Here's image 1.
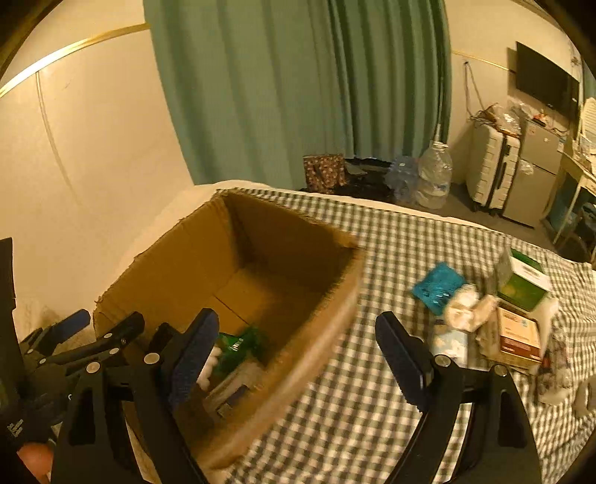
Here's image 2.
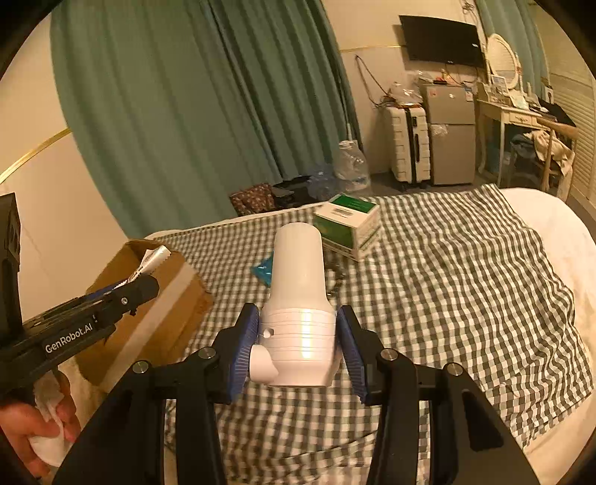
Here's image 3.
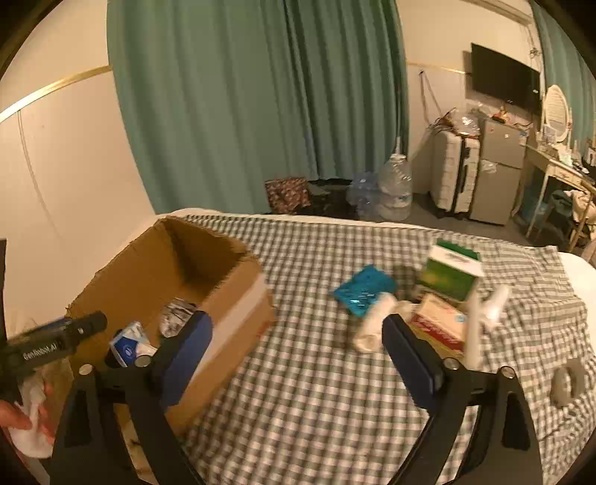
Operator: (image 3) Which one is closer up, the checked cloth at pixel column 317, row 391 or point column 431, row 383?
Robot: point column 431, row 383
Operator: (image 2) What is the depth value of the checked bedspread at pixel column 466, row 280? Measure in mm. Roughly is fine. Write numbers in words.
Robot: two hundred eighty-seven millimetres
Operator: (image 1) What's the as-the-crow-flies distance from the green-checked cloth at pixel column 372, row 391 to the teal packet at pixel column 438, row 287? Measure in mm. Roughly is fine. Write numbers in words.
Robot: one hundred eighty-six millimetres
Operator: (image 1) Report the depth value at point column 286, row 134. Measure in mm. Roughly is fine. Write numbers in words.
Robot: one thousand eighty-eight millimetres
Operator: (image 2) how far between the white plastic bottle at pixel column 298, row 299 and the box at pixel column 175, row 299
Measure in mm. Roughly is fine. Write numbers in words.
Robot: two hundred ninety-two millimetres
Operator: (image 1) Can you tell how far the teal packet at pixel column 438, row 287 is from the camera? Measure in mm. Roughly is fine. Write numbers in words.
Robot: three hundred six millimetres
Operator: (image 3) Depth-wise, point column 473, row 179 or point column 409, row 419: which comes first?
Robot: point column 409, row 419
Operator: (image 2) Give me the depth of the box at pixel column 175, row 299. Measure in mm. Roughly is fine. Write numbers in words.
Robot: three hundred twenty-one millimetres
